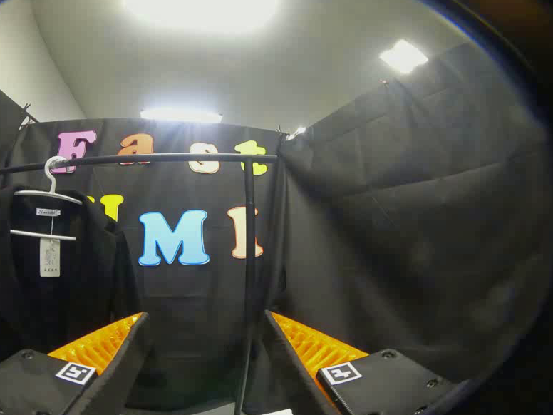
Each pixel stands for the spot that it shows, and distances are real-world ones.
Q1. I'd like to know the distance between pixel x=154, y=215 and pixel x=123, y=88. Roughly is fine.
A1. 220 centimetres.

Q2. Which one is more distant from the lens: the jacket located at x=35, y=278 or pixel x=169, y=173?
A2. Pixel x=169, y=173.

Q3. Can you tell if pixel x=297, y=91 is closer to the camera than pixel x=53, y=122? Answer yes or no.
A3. No.

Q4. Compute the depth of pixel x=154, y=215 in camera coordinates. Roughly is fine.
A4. 98 centimetres.

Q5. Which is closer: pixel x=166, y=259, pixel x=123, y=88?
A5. Pixel x=166, y=259.

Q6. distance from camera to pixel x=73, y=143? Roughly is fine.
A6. 88 centimetres.

